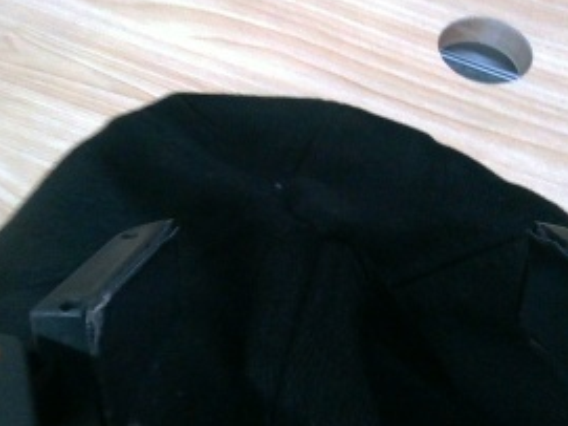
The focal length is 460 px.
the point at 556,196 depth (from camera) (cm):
19.7
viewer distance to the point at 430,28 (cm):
25.0
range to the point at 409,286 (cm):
17.2
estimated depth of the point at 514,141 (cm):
21.2
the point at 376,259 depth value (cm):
17.6
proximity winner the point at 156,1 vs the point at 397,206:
point at 397,206
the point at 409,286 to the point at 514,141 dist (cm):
9.6
